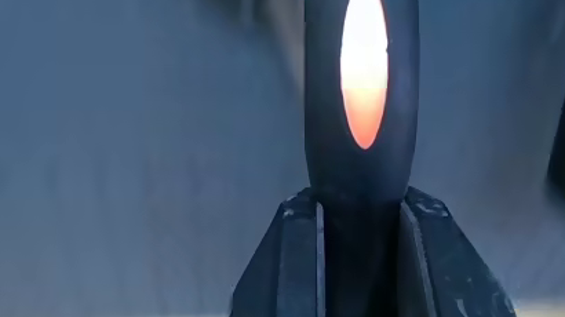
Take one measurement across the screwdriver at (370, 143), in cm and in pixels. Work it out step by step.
Real size ~ 2.1 cm
Edge pixels: (305, 143), (414, 143)
Apparent size = 414 - 305 = 109 px
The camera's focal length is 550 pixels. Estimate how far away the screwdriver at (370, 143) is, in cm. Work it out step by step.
Depth = focal length * real size / apparent size = 550 * 2.1 / 109 = 10.6 cm
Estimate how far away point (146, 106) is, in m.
0.25
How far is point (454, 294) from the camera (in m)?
0.08
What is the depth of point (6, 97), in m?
0.23
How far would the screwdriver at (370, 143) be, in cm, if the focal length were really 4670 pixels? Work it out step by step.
Depth = focal length * real size / apparent size = 4670 * 2.1 / 109 = 90.0 cm
